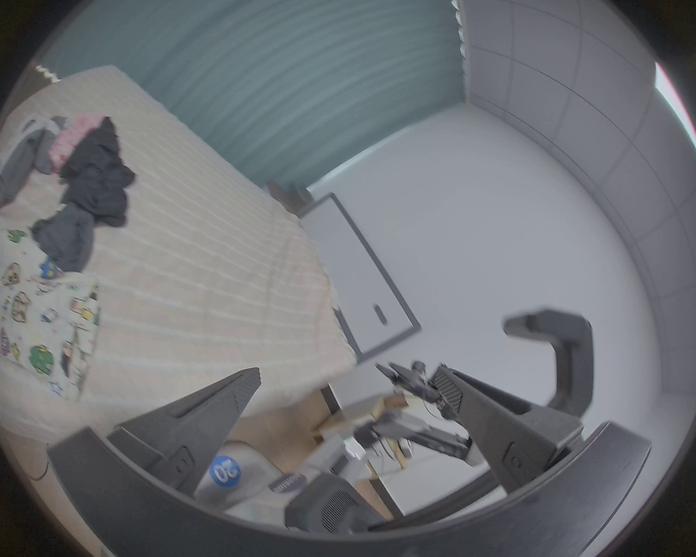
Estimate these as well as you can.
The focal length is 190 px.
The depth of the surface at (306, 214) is 5.8 ft.
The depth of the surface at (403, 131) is 5.6 ft.
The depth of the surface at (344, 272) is 4.7 ft.
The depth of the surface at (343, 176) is 5.9 ft.
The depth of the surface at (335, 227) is 5.3 ft.
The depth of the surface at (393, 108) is 4.7 ft.
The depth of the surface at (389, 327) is 3.9 ft.
